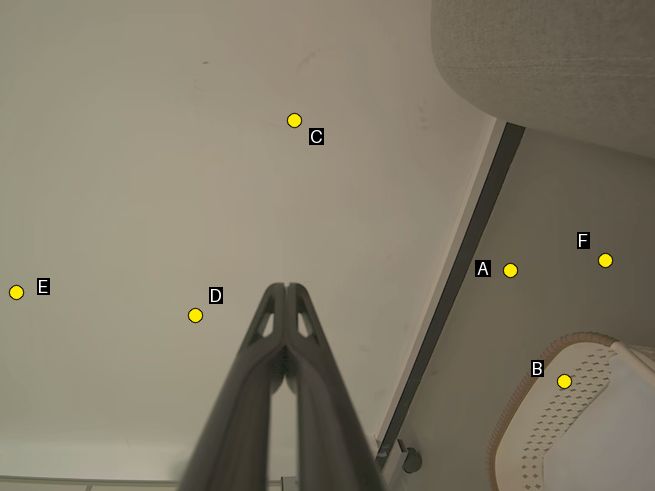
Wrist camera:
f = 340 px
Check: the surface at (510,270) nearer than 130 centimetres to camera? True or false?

true

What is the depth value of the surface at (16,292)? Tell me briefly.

I'd estimate 65.4 centimetres.

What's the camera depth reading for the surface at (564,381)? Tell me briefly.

I'd estimate 43.6 centimetres.

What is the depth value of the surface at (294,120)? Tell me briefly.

Looks like 60.3 centimetres.

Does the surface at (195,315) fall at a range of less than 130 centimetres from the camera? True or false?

true

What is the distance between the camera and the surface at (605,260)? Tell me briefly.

The camera is 51.1 centimetres from the surface at (605,260).

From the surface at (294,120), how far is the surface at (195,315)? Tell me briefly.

Roughly 48.3 centimetres in a straight line.

